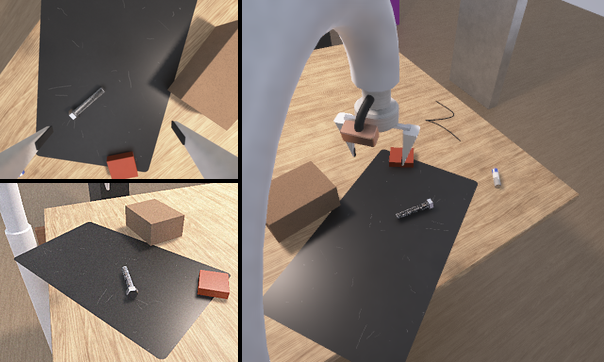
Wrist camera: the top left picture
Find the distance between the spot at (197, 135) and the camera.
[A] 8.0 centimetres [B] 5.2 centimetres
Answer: [A]
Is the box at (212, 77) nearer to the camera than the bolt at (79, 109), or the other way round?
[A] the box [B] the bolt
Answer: [A]
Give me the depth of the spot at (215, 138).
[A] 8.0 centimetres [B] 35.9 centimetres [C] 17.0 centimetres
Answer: [B]
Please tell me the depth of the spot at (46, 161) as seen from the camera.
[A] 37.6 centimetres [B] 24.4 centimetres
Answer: [A]
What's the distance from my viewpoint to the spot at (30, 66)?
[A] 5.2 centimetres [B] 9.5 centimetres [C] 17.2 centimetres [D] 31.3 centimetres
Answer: [D]
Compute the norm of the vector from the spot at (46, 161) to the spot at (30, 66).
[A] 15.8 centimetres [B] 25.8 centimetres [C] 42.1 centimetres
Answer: [B]
